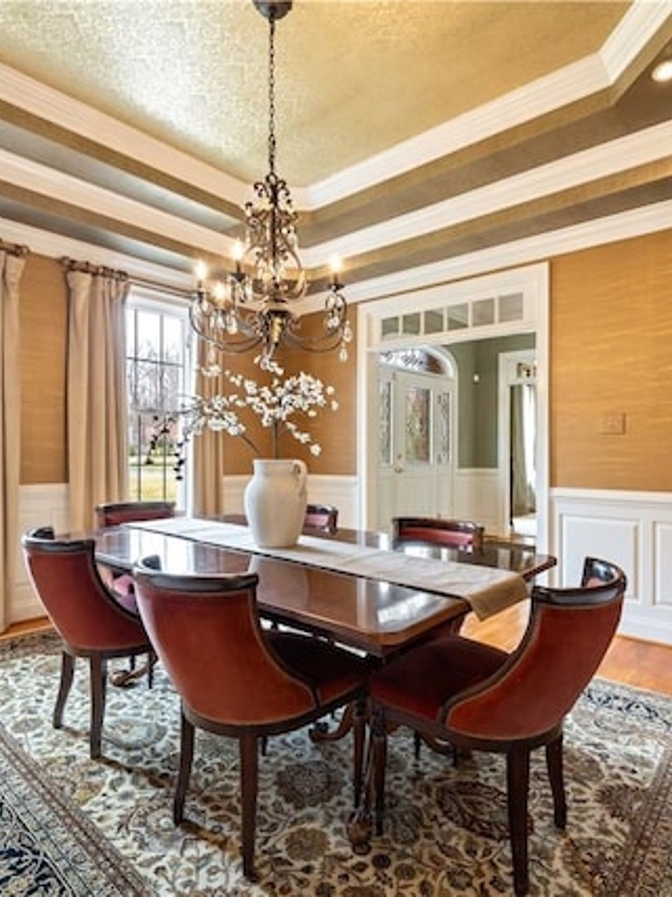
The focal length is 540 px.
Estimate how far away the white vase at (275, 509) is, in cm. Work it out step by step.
Opposite edges: (275, 459), (275, 548)
True span ~ 39.6 cm
Apparent span = 548 - 459 = 89 px
Distance = focal length * true span / apparent span = 540 * 39.6 / 89 = 240.3 cm
